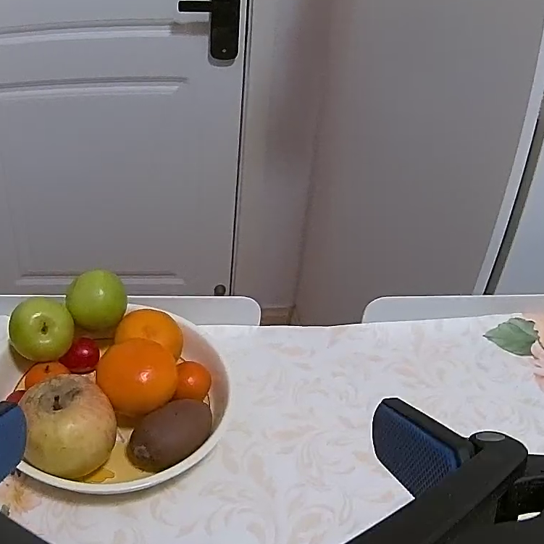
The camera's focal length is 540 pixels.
Prompt: Please estimate the real-world length of the kiwi at (172, 432), taking its longest visible dimension.
Response: 68 millimetres

Prompt: what is distance of the red fruit at (75, 357) to the camera
Response: 443 millimetres

Prompt: what depth is the kiwi at (172, 432) at
Response: 361 millimetres

